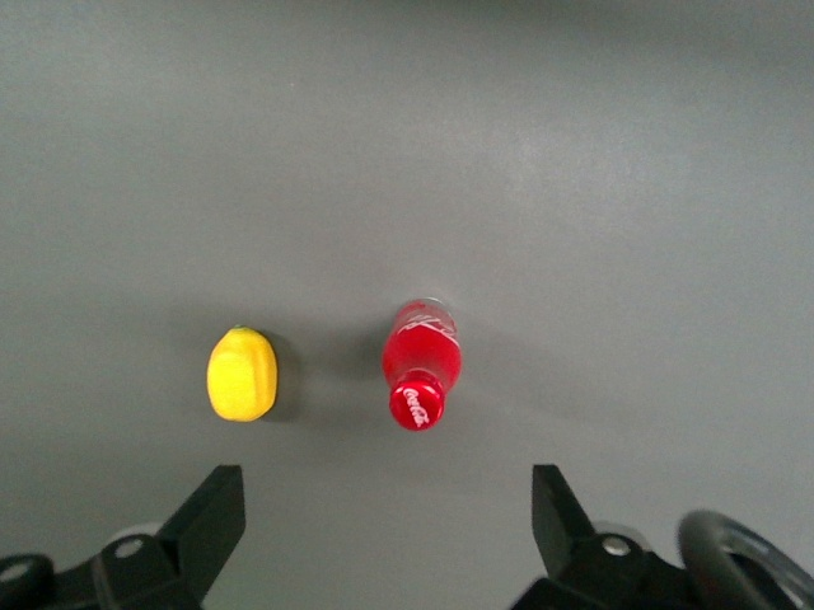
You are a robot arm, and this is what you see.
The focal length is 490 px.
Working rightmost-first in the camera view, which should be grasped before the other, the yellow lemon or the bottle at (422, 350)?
the bottle

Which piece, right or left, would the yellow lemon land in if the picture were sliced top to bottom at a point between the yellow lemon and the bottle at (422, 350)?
left

